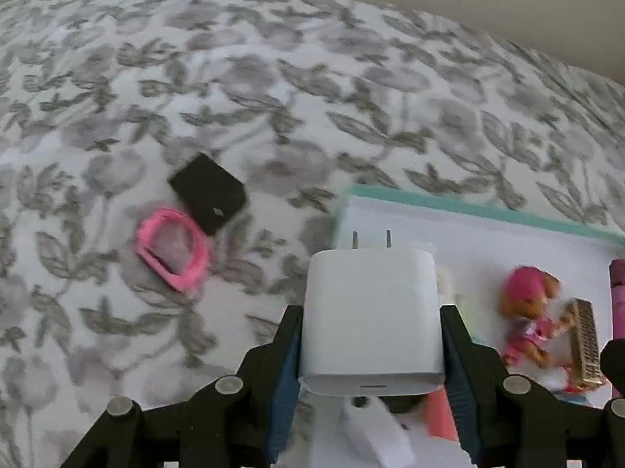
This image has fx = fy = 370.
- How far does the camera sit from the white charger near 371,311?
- 10.9 cm
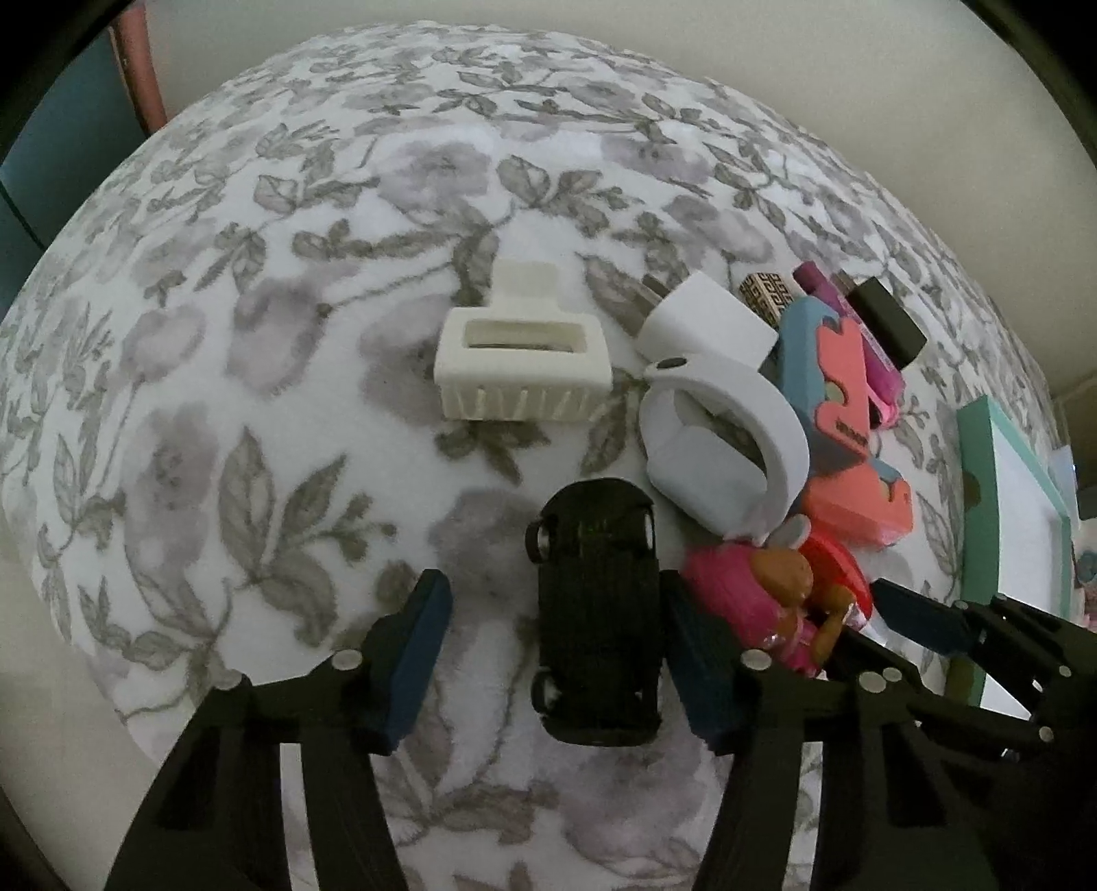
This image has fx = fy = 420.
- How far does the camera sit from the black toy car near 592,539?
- 10.6 cm
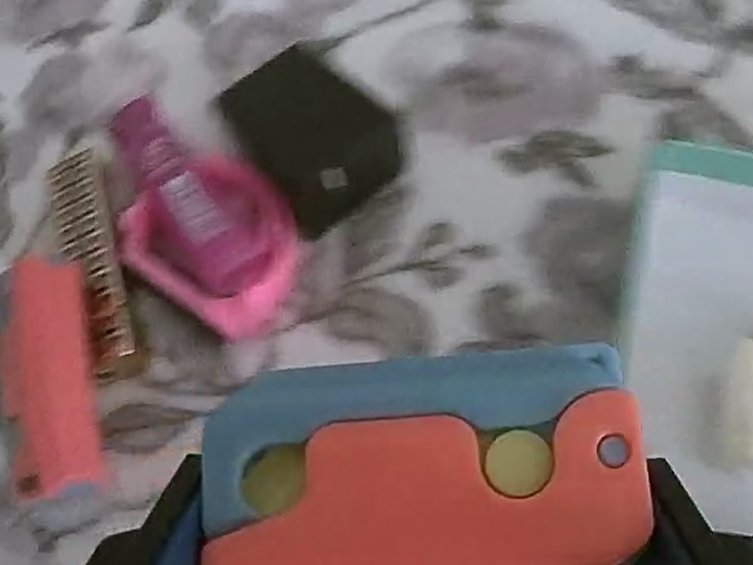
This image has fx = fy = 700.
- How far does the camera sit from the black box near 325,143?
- 20.2 cm
